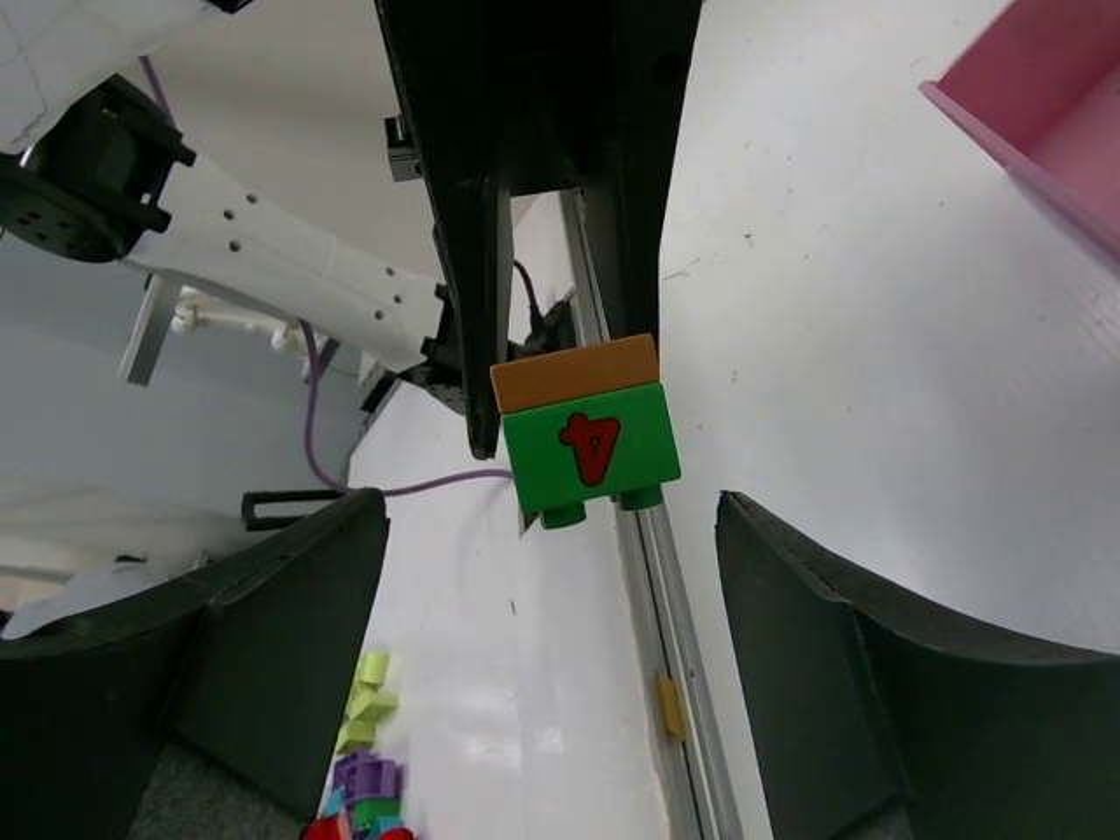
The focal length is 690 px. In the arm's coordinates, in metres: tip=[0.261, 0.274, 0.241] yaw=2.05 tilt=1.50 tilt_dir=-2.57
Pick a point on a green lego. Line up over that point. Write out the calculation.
Green lego: pixel (604, 445)
Where the gripper would land: (1022, 661)
Offset right in the picture ≈ 0.025 m (as if seen from straight overhead; perspective puts the point's pixel left of the landing spot)
Offset up in the picture ≈ 0.002 m
Picture right, in the arm's axes = (cos(yaw), sin(yaw)) = (cos(2.05), sin(2.05)) = (-0.461, 0.887)
Picture up, in the arm's axes = (-sin(yaw), cos(yaw)) = (-0.887, -0.461)
Move = offset right * picture right + offset up * picture up = 0.025 * (-0.461, 0.887) + 0.002 * (-0.887, -0.461) = (-0.013, 0.021) m
Goal = tip + move = (0.261, 0.274) + (-0.013, 0.021) = (0.248, 0.295) m
Length of the move = sqrt((-0.013)^2 + 0.021^2) = 0.025 m
Already lined up (within 0.02 m)? 0.025 >= 0.02, so no
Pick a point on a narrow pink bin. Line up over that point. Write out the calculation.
Narrow pink bin: pixel (1033, 91)
Where the gripper would land: (1022, 661)
Offset right in the picture ≈ 0.096 m
Offset up in the picture ≈ 0.221 m
Picture right, in the arm's axes = (cos(yaw), sin(yaw)) = (cos(2.05), sin(2.05)) = (-0.461, 0.887)
Picture up, in the arm's axes = (-sin(yaw), cos(yaw)) = (-0.887, -0.461)
Move = offset right * picture right + offset up * picture up = 0.096 * (-0.461, 0.887) + 0.221 * (-0.887, -0.461) = (-0.240, -0.017) m
Goal = tip + move = (0.261, 0.274) + (-0.240, -0.017) = (0.021, 0.257) m
Length of the move = sqrt((-0.240)^2 + (-0.017)^2) = 0.241 m
Already lined up (within 0.02 m)? 0.241 >= 0.02, so no
